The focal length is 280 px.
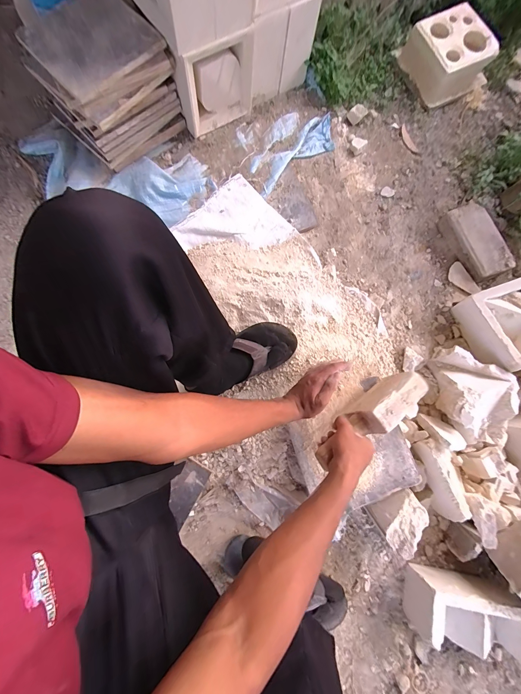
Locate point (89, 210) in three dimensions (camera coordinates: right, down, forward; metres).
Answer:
(-0.127, -0.102, 0.199)

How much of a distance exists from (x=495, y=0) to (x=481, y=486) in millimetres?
1607

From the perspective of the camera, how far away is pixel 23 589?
0.612ft

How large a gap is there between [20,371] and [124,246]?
5.03 inches

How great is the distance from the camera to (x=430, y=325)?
0.77m

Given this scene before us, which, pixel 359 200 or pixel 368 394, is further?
pixel 359 200

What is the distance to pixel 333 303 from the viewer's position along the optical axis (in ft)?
2.29

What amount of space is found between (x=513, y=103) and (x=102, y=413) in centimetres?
157.1

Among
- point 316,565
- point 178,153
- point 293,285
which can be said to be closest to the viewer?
point 316,565

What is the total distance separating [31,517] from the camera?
21.3 cm

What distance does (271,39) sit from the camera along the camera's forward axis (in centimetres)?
72.5

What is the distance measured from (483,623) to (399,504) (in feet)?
0.78

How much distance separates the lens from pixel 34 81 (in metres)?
0.70

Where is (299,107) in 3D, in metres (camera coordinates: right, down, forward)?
(0.123, -0.769, 0.876)

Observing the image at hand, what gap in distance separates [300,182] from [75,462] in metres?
0.89

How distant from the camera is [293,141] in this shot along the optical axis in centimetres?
84.9

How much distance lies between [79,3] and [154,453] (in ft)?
3.08

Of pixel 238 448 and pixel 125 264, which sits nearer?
pixel 125 264

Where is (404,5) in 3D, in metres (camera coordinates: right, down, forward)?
(0.486, -1.154, 0.930)

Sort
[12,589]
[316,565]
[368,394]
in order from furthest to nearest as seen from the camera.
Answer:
[368,394], [316,565], [12,589]

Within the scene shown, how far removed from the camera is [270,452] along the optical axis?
24.99 inches

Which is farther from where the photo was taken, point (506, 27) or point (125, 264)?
point (506, 27)

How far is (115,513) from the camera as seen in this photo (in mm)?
311
